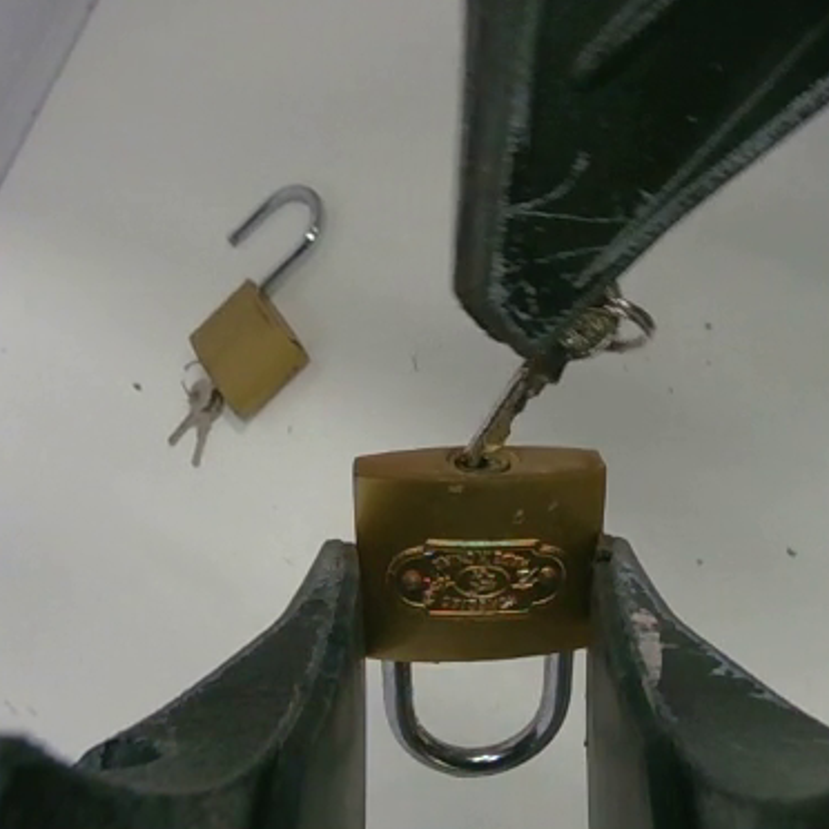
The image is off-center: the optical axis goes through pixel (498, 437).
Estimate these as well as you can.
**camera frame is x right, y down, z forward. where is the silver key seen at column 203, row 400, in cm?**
-16.8, -2.2, 55.0

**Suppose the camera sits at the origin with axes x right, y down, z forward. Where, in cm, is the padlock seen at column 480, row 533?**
-0.3, 1.4, 13.9

